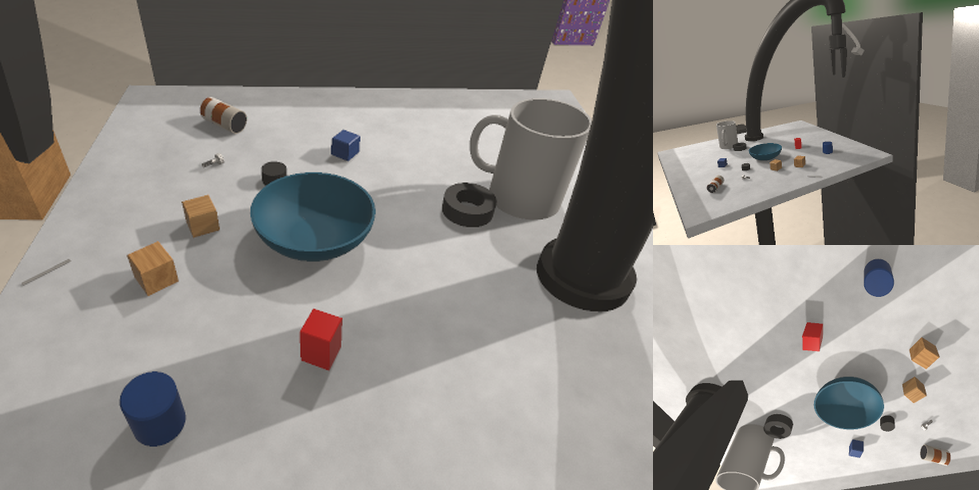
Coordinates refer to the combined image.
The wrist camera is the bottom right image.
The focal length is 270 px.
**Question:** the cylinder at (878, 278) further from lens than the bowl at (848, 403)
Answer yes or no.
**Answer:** no

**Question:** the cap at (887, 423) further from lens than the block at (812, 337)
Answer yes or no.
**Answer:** yes

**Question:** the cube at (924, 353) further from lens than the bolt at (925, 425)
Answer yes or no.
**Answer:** no

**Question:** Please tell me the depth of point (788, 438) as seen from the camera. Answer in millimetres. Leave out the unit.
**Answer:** 661

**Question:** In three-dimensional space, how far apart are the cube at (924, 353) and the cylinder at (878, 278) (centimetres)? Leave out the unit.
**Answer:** 15.4

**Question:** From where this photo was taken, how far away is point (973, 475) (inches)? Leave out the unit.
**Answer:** 31.2

